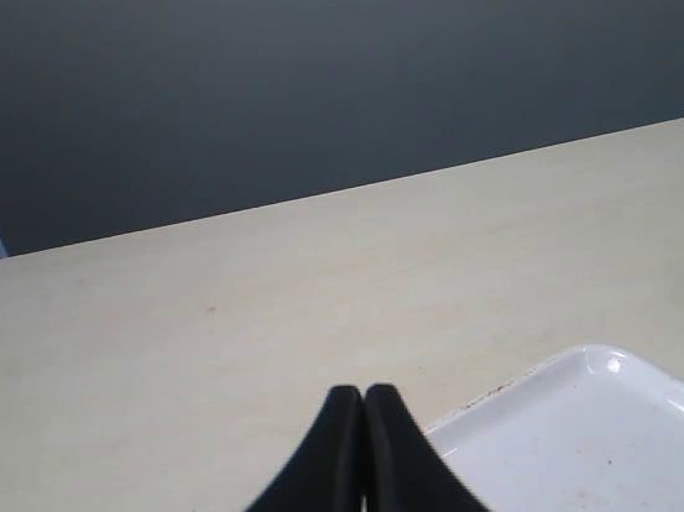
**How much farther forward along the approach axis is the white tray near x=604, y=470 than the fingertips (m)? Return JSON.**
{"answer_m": 0.171}

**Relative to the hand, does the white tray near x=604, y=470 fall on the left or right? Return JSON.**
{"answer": "right"}

